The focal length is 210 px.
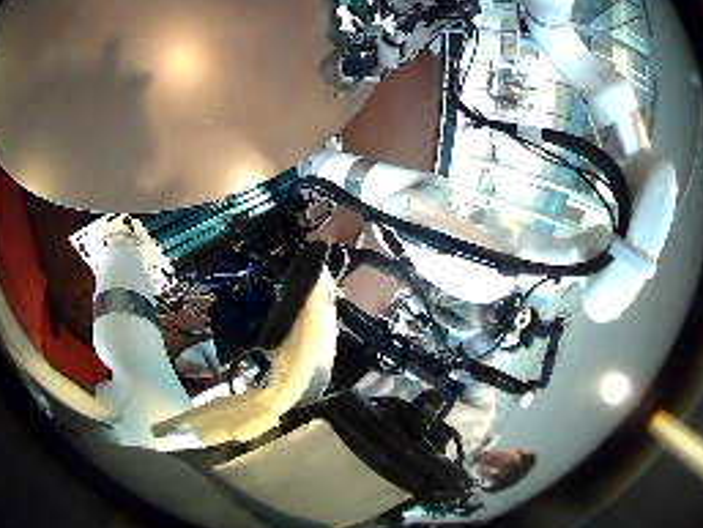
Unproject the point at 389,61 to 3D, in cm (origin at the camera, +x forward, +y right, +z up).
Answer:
(19.8, 6.5, 28.1)

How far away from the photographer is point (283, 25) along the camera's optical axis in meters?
0.14

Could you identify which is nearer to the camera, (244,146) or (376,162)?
(244,146)

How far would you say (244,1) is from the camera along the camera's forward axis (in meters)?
0.09

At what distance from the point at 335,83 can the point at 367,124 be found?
1308 mm

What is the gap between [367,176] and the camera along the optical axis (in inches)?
13.13

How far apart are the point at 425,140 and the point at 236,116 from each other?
102.56 inches

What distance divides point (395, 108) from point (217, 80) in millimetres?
1813

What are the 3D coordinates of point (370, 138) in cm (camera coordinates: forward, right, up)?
(144.1, 17.1, 98.0)

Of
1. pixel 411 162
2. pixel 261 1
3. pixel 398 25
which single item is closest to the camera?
pixel 261 1

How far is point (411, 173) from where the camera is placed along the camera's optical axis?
0.30 meters

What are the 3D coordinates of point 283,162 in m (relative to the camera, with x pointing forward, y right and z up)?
(0.298, -0.113, 0.158)

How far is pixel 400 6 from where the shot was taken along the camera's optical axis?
5.05 inches

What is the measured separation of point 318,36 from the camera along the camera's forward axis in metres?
0.19

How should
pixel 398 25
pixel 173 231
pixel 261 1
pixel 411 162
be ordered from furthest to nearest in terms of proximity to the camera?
pixel 411 162, pixel 173 231, pixel 398 25, pixel 261 1

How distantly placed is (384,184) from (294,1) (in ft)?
1.09

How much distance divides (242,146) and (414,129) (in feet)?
7.29

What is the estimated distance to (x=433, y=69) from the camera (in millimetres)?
1584

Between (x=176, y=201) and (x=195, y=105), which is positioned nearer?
(x=195, y=105)

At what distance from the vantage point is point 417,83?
4.904ft

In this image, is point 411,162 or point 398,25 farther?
point 411,162

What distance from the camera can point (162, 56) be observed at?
0.09 meters

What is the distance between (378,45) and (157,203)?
0.39 m
